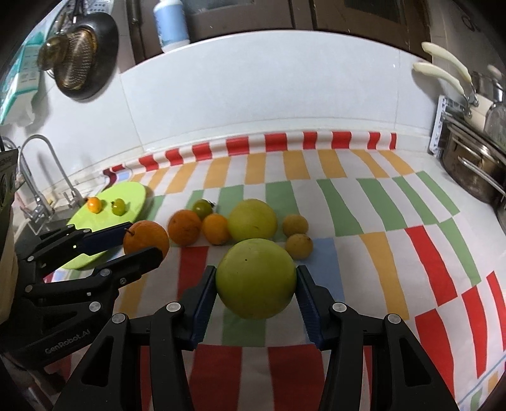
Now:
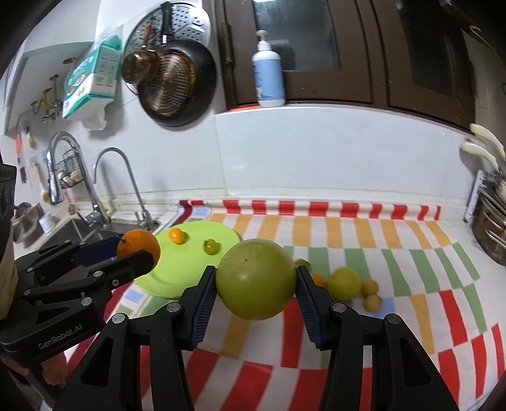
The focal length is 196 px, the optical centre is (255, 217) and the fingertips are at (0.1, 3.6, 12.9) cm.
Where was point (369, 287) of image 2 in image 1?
[293, 225]
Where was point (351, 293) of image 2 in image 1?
[258, 233]
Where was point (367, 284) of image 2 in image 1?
[291, 221]
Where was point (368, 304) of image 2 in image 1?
[293, 246]
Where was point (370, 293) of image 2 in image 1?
[296, 232]
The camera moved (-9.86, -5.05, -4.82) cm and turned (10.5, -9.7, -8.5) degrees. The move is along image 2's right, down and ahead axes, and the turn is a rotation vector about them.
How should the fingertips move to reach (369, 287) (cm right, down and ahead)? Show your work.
Match in image 1: (293, 225)
Lens distortion: too large to triangulate
Depth by eye ≈ 23.5 cm
Right of the camera ≈ 16.4 cm
Down from the camera ≈ 10.2 cm
From the fingertips = (right, down, depth) - fingertips = (16.4, 10.2, 23.5) - (0.1, 3.6, 12.9) = (16.3, 6.6, 10.6) cm
If I closed now, would that point be between the fingertips? no
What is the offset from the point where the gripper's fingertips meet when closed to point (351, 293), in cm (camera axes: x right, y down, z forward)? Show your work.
Match in image 1: (258, 233)
Lens distortion: too large to triangulate
Depth by eye ≈ 22.5 cm
Right of the camera ≈ 12.8 cm
Down from the camera ≈ 10.1 cm
From the fingertips = (right, down, depth) - fingertips = (12.8, 10.1, 22.5) - (0.1, 3.6, 12.9) = (12.7, 6.5, 9.6) cm
If I closed now, would that point be between the fingertips? no
